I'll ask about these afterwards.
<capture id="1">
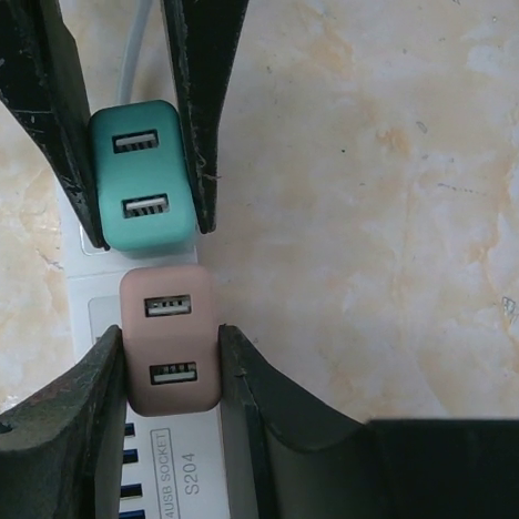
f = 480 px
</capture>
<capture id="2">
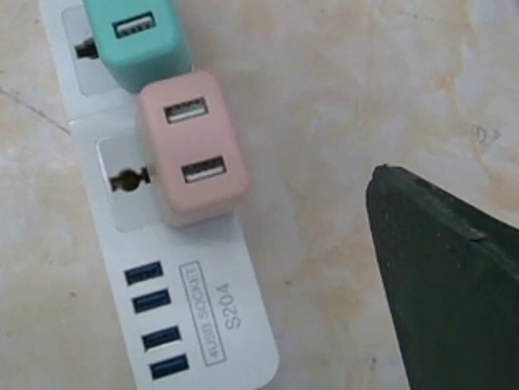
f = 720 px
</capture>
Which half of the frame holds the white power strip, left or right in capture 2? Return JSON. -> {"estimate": "left"}
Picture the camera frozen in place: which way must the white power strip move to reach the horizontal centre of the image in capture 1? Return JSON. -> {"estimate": "right"}
